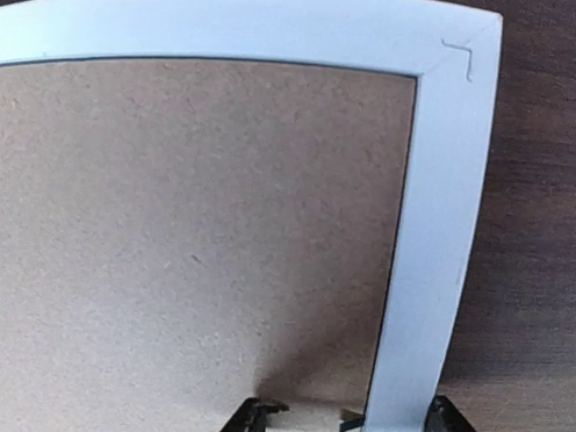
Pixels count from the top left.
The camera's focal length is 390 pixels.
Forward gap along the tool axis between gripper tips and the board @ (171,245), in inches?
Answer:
approx. 0.4 inches
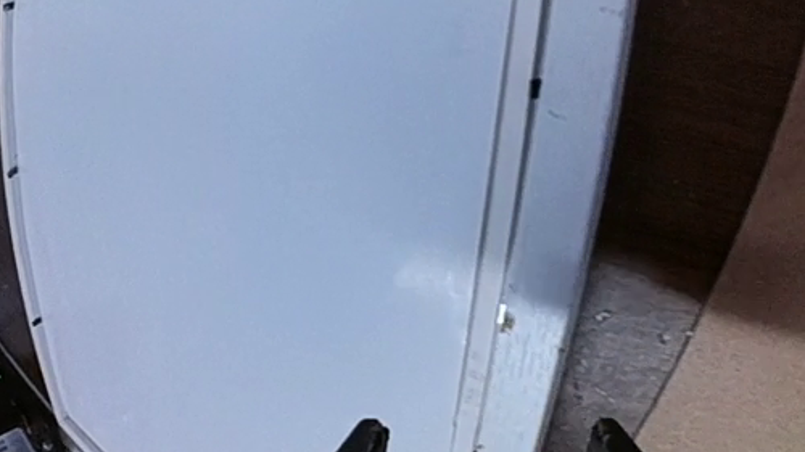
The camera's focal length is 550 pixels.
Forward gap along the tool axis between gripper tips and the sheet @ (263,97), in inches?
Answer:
approx. 3.4 inches
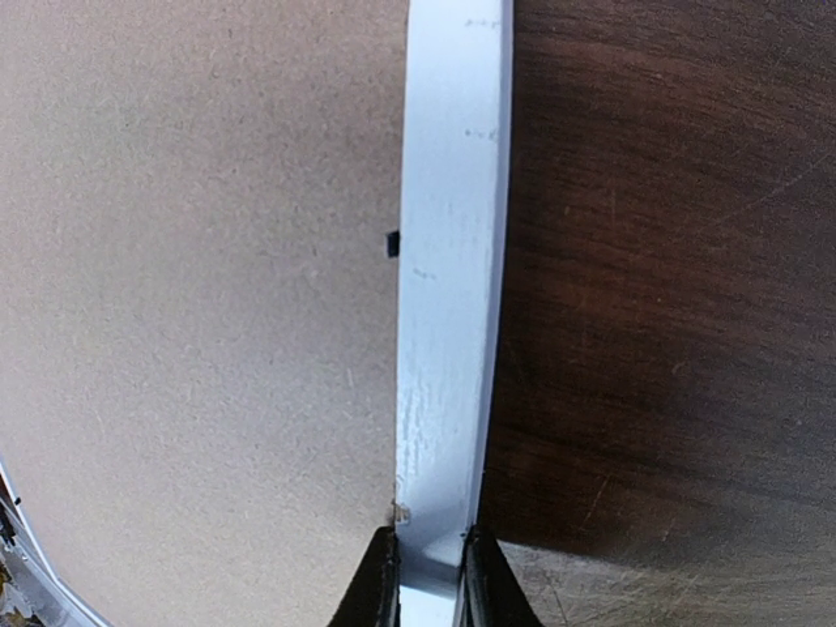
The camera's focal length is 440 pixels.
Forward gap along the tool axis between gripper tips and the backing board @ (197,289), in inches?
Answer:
approx. 1.1 inches
